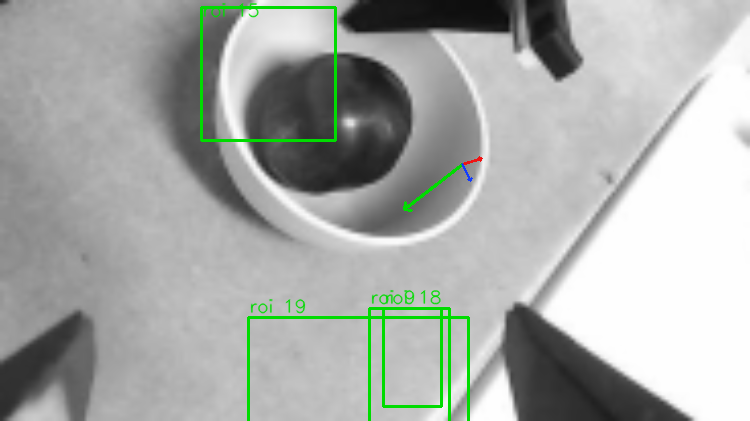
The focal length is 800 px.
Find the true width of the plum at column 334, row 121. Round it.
About 6 centimeters
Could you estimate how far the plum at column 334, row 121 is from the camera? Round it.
About 32 centimeters
